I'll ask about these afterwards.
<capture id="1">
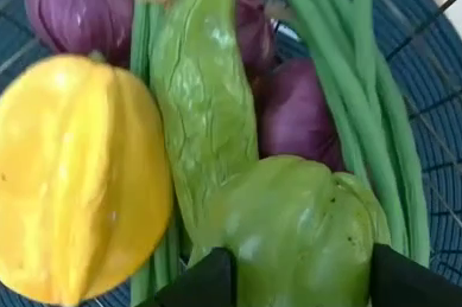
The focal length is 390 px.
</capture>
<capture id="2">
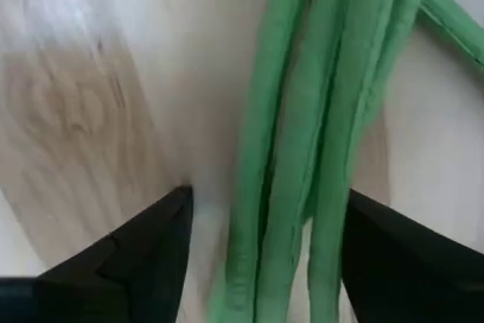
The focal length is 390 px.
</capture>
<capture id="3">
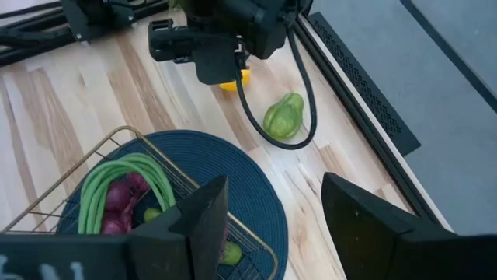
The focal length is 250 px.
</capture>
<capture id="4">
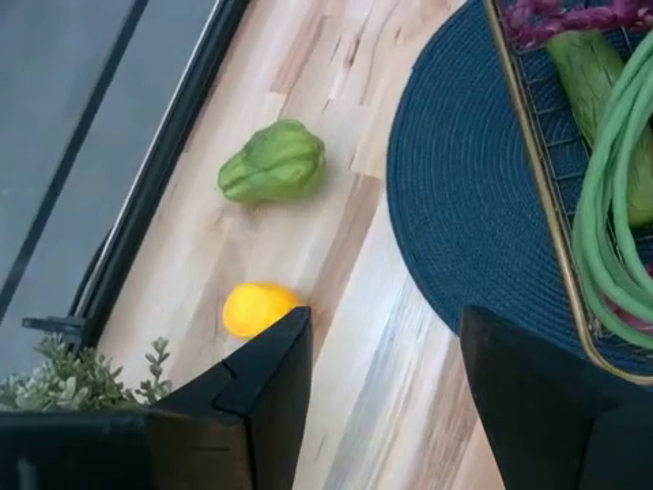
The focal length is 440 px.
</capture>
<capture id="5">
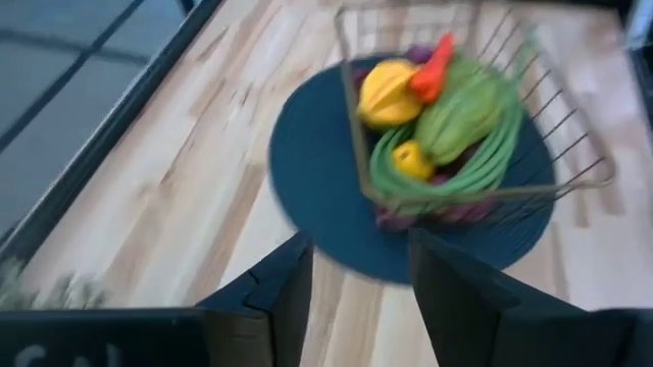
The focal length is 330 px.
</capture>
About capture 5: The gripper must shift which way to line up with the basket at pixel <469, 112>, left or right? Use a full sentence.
For alignment with the basket at pixel <469, 112>, the direction of travel is right.

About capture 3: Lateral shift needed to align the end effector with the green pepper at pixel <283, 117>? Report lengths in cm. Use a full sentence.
The arm's lateral step to align the jaws with the green pepper at pixel <283, 117> is 4.5 centimetres right.

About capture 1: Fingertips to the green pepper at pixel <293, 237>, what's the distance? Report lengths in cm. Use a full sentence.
The separation between the fingertips and the green pepper at pixel <293, 237> measures 1.7 centimetres.

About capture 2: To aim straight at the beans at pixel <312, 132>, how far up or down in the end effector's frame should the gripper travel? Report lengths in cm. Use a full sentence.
In the end effector frame, the vertical misalignment between the approach axis and the beans at pixel <312, 132> is 2.7 centimetres up.

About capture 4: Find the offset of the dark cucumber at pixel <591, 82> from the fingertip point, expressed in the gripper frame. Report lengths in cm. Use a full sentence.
Getting the fingertips onto the dark cucumber at pixel <591, 82> requires moving 16.2 centimetres right, 6.1 centimetres up and 23.3 centimetres forward.

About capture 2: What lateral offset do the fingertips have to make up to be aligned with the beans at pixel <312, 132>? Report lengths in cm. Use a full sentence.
The left/right gap between the gripper fingers and the beans at pixel <312, 132> measures 1.0 centimetres right.

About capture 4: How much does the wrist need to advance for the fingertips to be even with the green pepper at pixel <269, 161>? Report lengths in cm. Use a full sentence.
The forward offset of the green pepper at pixel <269, 161> from the gripper's fingertips along the gripper's pointing direction is 26.6 centimetres.

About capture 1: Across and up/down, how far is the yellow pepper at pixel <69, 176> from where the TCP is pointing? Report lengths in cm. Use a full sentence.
The horizontal and vertical correction to target the yellow pepper at pixel <69, 176> is 7.7 centimetres left and 1.7 centimetres up.

